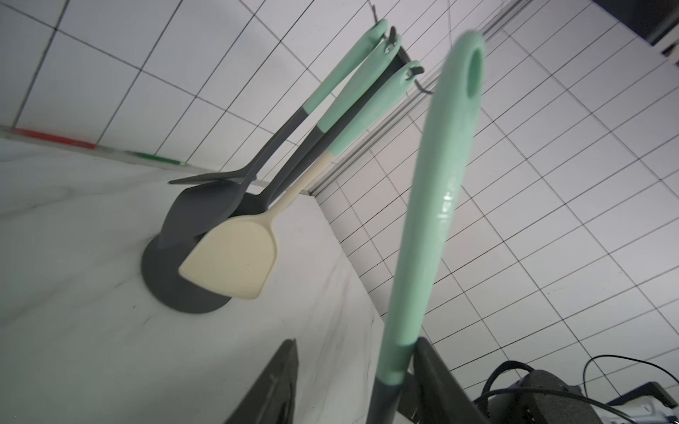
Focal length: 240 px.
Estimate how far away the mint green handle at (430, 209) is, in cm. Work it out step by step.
Actual span ≈ 10.1 cm
Endpoints: (390, 385), (472, 31)
Span in the image = √((472 - 390)² + (385 - 31)²) = 363 px
Depth = focal length × actual span / span in the image = 240 × 10.1 / 363 = 6.7 cm
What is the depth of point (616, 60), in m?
0.573
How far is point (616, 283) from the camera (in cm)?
55.6
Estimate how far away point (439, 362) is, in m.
0.078
